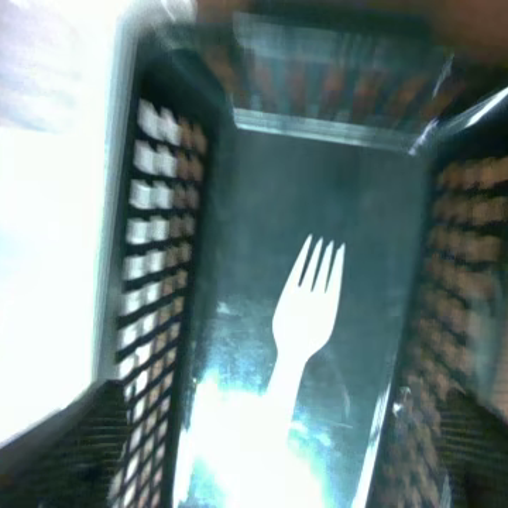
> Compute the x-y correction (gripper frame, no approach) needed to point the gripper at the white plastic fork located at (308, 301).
right by 0.013 metres, down by 0.045 metres
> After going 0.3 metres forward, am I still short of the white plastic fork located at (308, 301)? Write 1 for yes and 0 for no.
0
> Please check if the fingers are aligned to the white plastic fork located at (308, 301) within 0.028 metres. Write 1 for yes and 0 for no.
0
